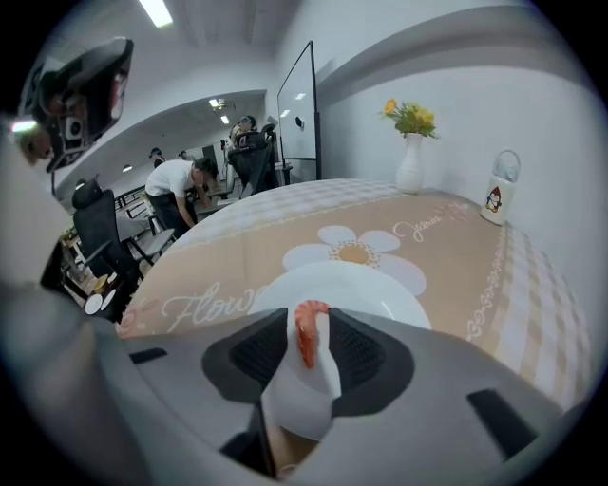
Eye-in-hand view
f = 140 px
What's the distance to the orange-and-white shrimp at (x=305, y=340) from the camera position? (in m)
0.113 m.

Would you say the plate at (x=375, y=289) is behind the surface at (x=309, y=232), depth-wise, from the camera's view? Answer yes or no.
No.

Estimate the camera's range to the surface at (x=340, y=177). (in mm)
1265 mm.

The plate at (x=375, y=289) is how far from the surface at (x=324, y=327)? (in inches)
2.5 in.

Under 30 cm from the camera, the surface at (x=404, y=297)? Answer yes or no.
Yes.

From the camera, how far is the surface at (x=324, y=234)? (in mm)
240 mm.

